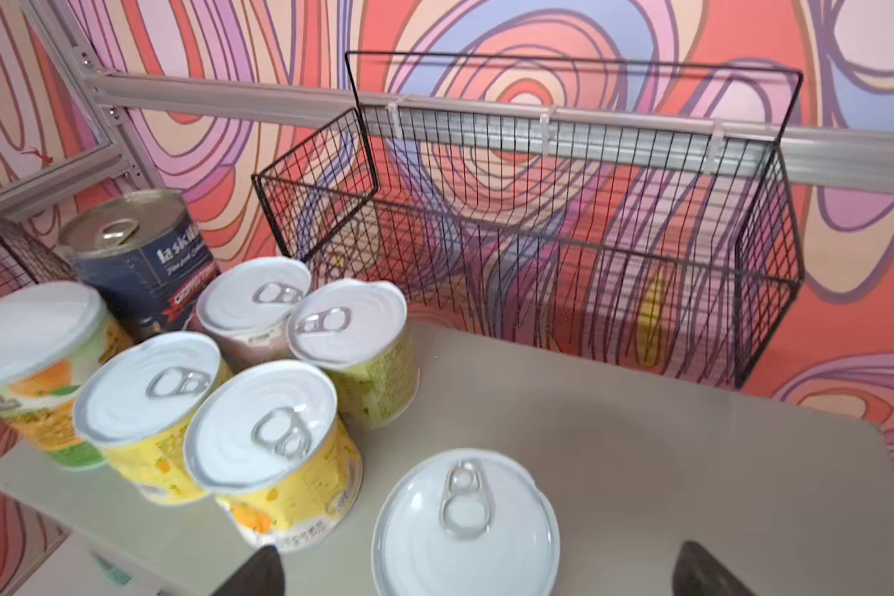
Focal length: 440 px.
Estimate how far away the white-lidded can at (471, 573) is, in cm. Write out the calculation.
Real span ≈ 7.1 cm
Opposite edges: (372, 554), (552, 590)
Span in pixels = √((552 - 372)² + (590 - 554)²) = 184 px
Distance = focal length · real span / span in pixels = 440 · 7.1 / 184 = 17.0 cm
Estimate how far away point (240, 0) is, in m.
0.471
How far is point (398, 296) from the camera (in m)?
0.293
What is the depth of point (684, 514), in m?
0.239
